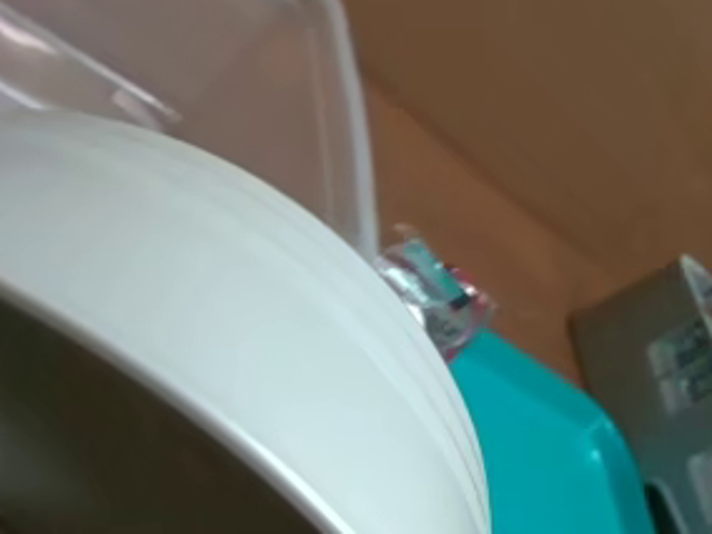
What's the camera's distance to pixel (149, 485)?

13.2 cm

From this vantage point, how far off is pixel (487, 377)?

48.2 cm

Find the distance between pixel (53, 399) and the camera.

12.8 cm

